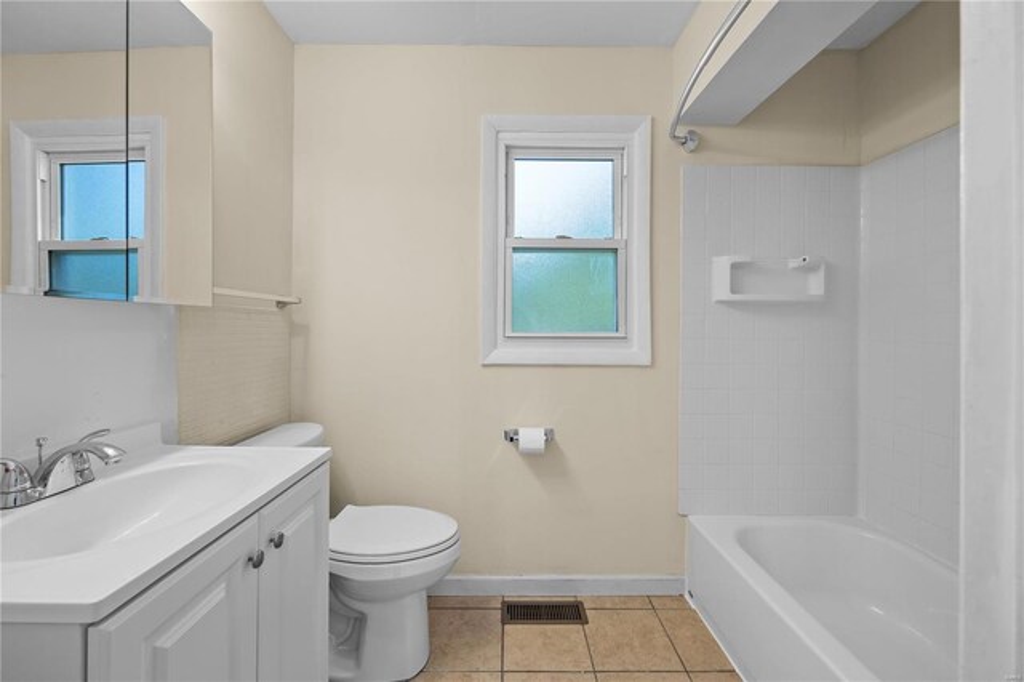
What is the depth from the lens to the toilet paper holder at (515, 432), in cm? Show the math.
Edge pixels: (504, 434), (554, 434)
Real span across the line of sight ≈ 21.2 cm
Apparent span = 554 - 504 = 50 px
Focal length ≈ 520 px
Distance from the camera = focal length * real span / apparent span = 520 * 21.2 / 50 = 220.5 cm
